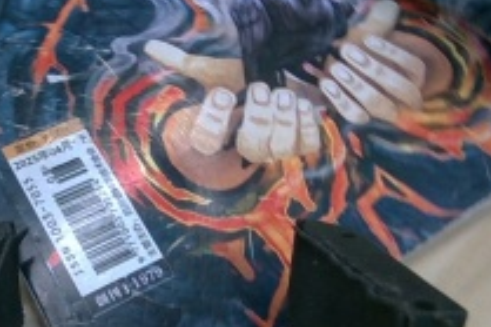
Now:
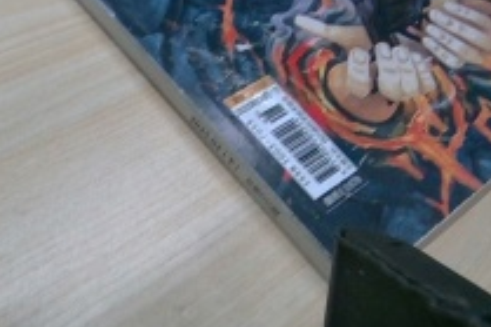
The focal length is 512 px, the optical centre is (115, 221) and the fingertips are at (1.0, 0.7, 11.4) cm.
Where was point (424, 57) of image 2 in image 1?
[314, 106]
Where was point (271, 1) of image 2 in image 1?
[121, 20]
